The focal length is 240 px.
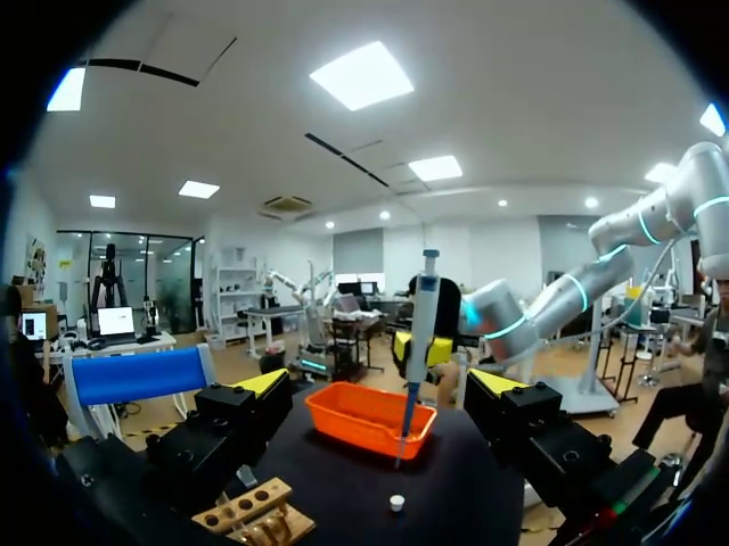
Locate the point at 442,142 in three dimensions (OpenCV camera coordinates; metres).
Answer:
(0.725, -1.558, 2.249)

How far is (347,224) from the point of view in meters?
5.563

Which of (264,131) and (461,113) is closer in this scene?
(461,113)

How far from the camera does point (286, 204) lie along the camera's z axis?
4067mm

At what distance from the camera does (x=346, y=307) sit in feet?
8.824

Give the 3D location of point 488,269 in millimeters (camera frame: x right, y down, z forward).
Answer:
(2384, -339, 4773)

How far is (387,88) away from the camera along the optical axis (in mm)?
1356

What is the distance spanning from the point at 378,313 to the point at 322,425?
2278 millimetres

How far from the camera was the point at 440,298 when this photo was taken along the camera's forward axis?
34.1cm

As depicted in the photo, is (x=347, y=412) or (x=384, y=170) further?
(x=384, y=170)

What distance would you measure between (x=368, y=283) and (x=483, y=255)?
9.264 ft

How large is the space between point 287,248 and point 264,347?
267.3 cm

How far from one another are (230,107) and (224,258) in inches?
133.29

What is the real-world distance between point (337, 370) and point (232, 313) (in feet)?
9.193

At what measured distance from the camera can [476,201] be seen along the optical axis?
3.859 metres

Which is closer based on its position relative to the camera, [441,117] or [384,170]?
[441,117]

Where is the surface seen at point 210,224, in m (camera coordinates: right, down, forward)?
(-3.349, -1.220, 3.945)

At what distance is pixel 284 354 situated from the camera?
2.901 m

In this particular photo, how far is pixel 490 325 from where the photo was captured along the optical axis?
42.8 centimetres

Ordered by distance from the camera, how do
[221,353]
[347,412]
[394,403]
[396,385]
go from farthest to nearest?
[221,353], [396,385], [347,412], [394,403]

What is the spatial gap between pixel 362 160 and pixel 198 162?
207.6 centimetres

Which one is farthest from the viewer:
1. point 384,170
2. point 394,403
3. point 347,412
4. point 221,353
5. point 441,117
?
point 221,353

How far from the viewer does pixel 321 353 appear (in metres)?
2.738
